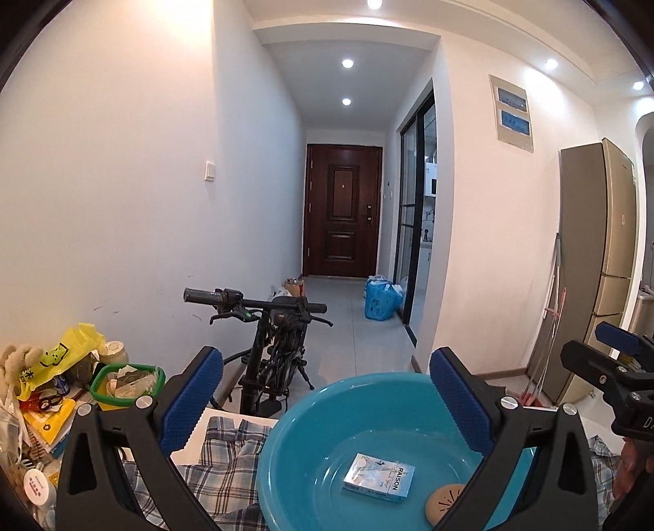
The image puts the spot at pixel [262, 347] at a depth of 27.8 inches.
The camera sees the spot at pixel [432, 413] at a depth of 13.0 inches.
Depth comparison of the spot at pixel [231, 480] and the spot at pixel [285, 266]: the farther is the spot at pixel [285, 266].
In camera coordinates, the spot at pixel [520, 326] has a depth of 54.2 inches.
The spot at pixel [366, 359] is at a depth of 73.6 inches.
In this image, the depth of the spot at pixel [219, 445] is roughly 11.3 inches.
